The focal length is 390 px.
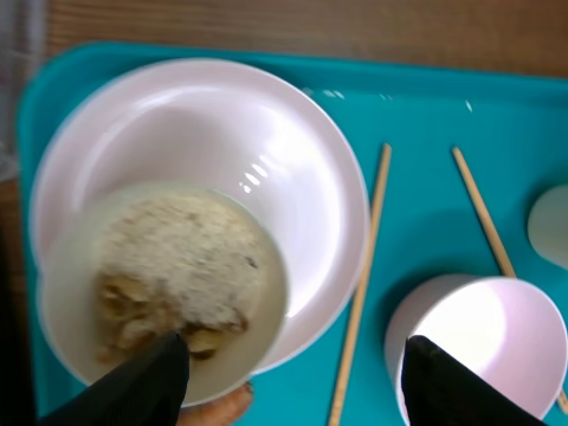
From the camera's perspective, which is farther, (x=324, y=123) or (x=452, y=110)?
(x=452, y=110)

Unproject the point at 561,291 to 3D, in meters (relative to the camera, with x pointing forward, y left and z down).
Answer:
(0.289, -0.217, 0.061)

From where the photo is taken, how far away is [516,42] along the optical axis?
25.6cm

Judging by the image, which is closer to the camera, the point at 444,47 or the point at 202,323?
the point at 202,323

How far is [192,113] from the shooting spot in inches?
8.49

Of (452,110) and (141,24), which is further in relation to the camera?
(452,110)

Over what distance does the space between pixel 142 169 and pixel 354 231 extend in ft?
0.428

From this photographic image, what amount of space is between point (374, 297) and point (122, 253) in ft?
0.540

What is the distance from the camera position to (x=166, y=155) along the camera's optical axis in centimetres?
22.4

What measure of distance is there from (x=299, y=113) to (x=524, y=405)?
24.6cm

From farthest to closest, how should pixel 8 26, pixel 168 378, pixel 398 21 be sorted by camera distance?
pixel 398 21 > pixel 8 26 > pixel 168 378

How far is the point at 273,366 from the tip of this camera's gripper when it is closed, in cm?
16.0

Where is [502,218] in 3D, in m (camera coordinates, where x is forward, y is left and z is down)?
(0.272, -0.158, 0.004)

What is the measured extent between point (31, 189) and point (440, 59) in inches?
10.15

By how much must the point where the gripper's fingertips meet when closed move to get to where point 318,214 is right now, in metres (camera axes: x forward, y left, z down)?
(0.145, -0.019, -0.033)

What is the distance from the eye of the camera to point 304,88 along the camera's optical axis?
0.776 feet

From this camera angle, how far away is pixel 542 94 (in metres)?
0.251

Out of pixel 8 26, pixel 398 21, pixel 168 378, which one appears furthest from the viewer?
pixel 398 21

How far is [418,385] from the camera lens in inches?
3.24

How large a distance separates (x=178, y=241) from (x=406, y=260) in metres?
0.153

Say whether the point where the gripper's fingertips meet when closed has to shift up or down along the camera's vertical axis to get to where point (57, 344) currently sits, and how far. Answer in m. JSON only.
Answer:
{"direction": "down", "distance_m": 0.030}

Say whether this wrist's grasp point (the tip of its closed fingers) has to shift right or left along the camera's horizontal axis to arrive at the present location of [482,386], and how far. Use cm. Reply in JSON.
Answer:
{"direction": "right", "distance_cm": 3.2}

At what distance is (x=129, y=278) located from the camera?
0.215 m

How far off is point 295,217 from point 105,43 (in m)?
0.142

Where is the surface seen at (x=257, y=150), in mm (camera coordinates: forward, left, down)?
(232, 16, -37)

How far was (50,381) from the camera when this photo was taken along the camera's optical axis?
0.754 feet

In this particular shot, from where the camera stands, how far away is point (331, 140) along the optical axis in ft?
0.747
